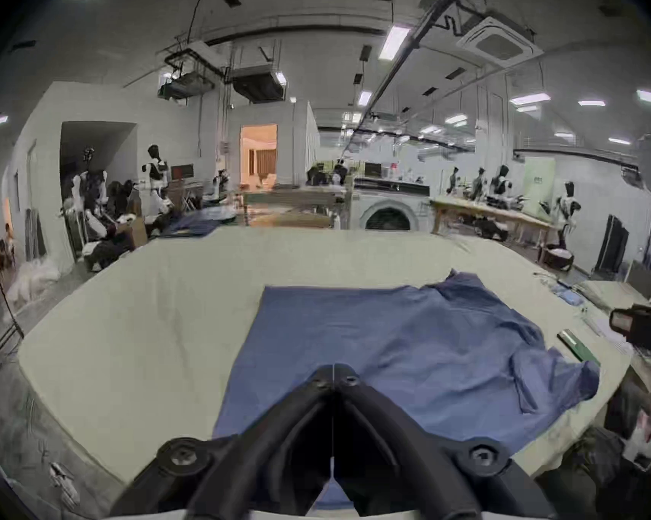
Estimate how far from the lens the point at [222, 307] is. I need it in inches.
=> 17in
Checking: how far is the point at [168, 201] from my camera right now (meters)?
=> 3.00m
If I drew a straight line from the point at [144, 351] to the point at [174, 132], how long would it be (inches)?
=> 241in
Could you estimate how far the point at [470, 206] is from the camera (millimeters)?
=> 1450mm
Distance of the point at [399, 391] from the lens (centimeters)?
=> 25cm
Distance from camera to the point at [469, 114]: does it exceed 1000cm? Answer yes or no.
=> No
